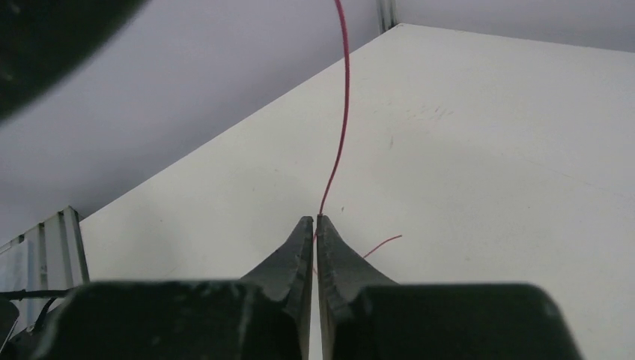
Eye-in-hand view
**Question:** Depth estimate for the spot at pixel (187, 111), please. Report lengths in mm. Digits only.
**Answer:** 552

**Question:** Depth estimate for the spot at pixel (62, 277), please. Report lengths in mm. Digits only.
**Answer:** 398

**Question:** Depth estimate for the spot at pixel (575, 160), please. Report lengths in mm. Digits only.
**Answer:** 326

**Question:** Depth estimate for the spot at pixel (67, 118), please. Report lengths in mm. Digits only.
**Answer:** 461

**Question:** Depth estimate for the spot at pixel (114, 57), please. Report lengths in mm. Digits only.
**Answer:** 461

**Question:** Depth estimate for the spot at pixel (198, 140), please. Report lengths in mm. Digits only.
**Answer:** 584

